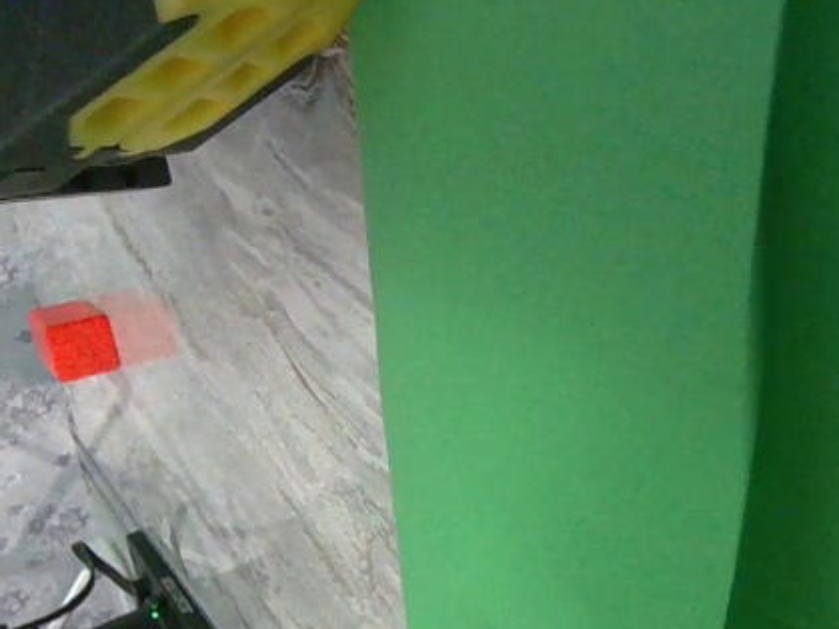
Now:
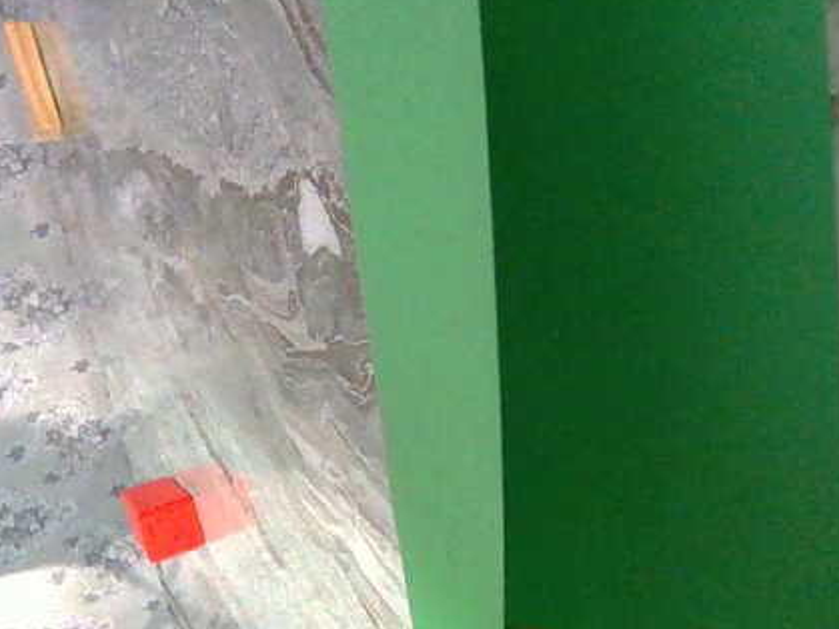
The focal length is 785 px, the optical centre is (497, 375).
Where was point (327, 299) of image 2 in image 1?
out of view
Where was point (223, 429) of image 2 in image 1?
[144, 213]
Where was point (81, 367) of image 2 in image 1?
out of view
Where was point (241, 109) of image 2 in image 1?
out of view
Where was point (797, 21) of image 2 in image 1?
out of view
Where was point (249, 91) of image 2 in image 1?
out of view
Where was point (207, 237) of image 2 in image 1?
out of view
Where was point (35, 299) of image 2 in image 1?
out of view
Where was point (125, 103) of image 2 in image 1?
out of view
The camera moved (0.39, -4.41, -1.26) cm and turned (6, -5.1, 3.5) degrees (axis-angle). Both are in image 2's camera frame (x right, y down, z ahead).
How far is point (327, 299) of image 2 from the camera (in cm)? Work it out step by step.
Same point in image 1: out of view, so can't triangulate
Estimated depth ~ 18.4 cm
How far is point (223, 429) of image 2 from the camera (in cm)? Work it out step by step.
Same point in image 1: (144, 213)
Lens distortion: small
Without the rotation = (144, 213) rotated by (-6, 5.1, -3.5) degrees = (223, 320)
Disparity in y = 320 - 429 = -109 px
Pixels from centre = 320 - 375 = -55 px
Depth = (focal length * move down - pixels from centre * move ahead) / disparity = (785 * (-4.41) - (-55) * (-1.26)) / (-109) = (-3461.85 - 69.3) / (-109) = -3531.15 / (-109) = 32.4 cm
